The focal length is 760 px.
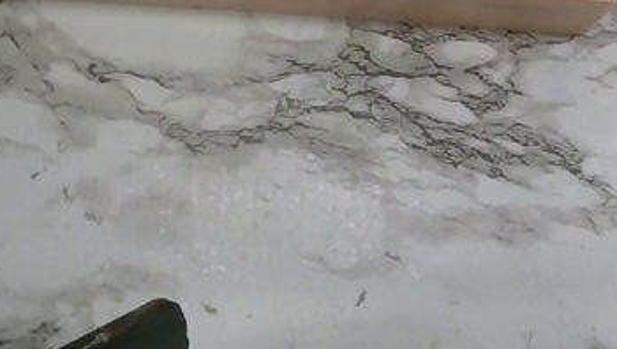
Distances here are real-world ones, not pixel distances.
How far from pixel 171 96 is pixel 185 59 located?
0.048ft

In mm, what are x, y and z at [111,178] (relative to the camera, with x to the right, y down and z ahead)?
(-70, 2, 298)

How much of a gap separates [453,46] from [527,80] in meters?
0.031

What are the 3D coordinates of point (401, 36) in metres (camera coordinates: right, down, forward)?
(0.036, -0.052, 0.291)

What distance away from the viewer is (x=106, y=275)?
11.60 inches

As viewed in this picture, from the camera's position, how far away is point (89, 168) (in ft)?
0.981

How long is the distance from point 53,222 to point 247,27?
101 millimetres

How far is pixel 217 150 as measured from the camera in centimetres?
29.5

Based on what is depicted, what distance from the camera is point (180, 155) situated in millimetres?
296

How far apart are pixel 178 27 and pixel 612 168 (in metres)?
0.172

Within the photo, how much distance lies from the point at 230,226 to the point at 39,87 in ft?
0.283

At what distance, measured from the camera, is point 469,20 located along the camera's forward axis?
0.280 meters

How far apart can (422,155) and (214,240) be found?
3.28 inches

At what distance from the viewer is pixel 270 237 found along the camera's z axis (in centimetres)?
29.0

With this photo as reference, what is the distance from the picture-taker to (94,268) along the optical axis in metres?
0.295

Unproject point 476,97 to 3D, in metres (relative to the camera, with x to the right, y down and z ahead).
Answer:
(0.064, -0.029, 0.286)

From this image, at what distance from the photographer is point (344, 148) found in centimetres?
29.0

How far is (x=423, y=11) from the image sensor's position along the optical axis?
0.276 m
